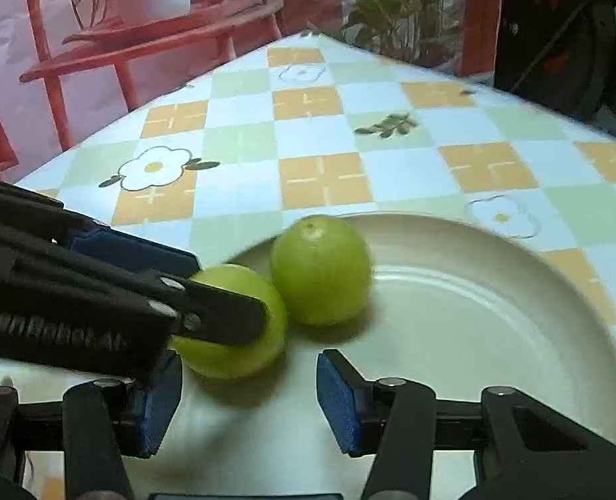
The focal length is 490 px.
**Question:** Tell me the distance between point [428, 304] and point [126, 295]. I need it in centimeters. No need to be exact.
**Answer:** Approximately 14 centimeters.

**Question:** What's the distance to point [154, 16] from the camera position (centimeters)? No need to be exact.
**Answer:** Approximately 71 centimeters.

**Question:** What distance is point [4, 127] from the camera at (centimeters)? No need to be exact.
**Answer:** Approximately 71 centimeters.

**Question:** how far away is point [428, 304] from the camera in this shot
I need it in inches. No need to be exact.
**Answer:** Approximately 9 inches.

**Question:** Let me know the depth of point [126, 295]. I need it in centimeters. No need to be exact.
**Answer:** Approximately 12 centimeters.

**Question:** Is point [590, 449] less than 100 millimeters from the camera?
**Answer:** Yes.

